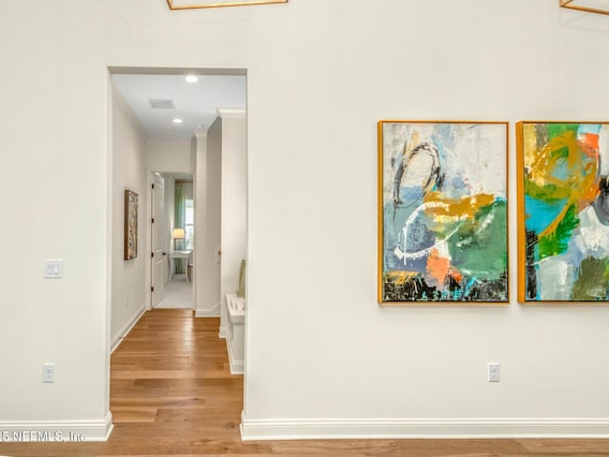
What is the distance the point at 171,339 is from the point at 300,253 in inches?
129

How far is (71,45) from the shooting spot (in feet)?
9.17

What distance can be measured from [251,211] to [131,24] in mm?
1293

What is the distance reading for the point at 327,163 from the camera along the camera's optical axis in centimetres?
286

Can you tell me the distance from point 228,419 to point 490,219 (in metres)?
2.09

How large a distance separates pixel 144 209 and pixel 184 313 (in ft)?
5.63

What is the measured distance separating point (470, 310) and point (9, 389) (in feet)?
9.00

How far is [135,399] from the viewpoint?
11.6ft

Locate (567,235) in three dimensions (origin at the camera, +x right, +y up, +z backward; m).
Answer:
(1.58, -0.04, -2.85)

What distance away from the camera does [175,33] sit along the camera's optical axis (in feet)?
9.22

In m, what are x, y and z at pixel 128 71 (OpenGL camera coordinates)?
(-1.05, 0.93, -2.87)

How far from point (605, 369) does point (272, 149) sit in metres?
2.42

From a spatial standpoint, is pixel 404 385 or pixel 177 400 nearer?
pixel 404 385

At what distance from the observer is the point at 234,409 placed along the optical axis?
3.35 meters

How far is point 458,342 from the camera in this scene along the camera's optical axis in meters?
2.89

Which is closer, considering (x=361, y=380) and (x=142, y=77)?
(x=361, y=380)

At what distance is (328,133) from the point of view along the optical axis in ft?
9.37

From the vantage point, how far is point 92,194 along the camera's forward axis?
281 centimetres

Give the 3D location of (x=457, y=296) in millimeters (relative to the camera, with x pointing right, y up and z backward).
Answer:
(918, -409, -2865)

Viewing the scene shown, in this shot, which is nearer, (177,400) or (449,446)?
(449,446)

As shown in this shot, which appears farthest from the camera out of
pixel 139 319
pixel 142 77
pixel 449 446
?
pixel 139 319

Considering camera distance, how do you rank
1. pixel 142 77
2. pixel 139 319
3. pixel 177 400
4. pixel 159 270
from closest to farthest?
pixel 177 400 → pixel 142 77 → pixel 139 319 → pixel 159 270

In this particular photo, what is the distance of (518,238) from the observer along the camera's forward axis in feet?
9.41
